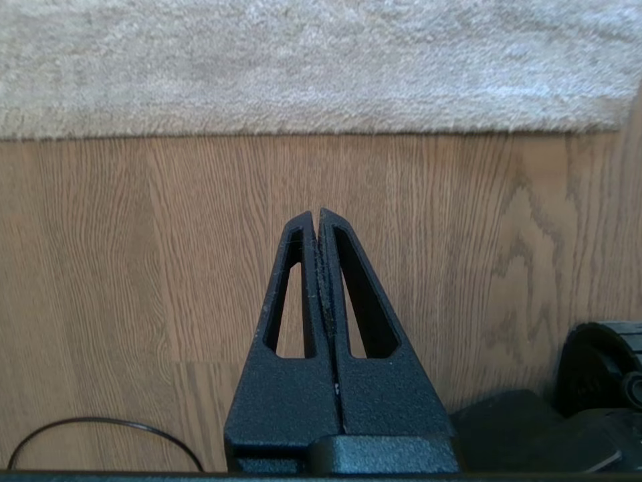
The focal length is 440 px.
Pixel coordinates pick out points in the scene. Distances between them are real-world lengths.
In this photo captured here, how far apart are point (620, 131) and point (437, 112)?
0.629 ft

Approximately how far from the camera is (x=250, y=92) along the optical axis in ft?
1.391

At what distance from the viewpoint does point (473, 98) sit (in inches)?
17.03

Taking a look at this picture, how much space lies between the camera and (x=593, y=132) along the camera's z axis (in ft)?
1.528

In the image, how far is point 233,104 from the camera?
427 millimetres

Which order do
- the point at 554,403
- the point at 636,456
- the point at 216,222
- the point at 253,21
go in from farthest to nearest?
the point at 554,403
the point at 216,222
the point at 253,21
the point at 636,456

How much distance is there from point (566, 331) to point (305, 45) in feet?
1.449

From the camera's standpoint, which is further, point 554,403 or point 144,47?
point 554,403

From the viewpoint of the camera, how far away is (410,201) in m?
0.479

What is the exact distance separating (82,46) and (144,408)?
0.442 meters

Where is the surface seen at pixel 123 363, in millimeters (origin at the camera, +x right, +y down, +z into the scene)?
(-256, 159, 532)

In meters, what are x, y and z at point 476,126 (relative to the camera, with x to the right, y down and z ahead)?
(0.149, -0.110, 0.437)

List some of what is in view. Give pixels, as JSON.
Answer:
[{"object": "thin black cable", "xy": [103, 420]}]

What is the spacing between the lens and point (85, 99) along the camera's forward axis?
1.370 ft

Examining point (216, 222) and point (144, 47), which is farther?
point (216, 222)

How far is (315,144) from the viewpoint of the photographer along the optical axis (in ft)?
1.489

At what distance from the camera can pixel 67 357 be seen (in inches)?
20.69

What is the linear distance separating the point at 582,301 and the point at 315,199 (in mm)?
333
